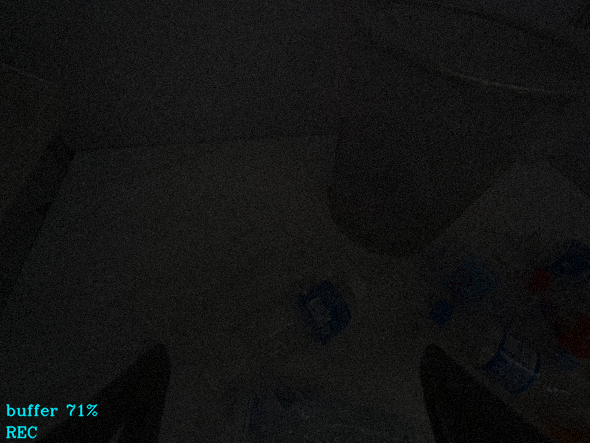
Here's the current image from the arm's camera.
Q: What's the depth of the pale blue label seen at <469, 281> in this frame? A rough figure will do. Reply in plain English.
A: The pale blue label seen at <469, 281> sits 14 inches from the camera.
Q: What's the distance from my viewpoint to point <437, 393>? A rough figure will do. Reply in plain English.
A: Point <437, 393> has a depth from the camera of 3 inches.
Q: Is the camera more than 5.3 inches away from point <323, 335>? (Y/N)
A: Y
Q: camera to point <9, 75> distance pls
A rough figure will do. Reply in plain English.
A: Point <9, 75> appears at a camera distance of 12 inches.
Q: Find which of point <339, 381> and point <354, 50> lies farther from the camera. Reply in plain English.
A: Between point <354, 50> and point <339, 381>, the one that lies farther from the camera is point <339, 381>.
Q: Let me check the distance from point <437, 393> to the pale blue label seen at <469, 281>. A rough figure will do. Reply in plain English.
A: A straight line from point <437, 393> to the pale blue label seen at <469, 281> would be 13 inches long.
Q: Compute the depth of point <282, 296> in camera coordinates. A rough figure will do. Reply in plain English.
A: In this image, the depth of point <282, 296> is roughly 15 inches.
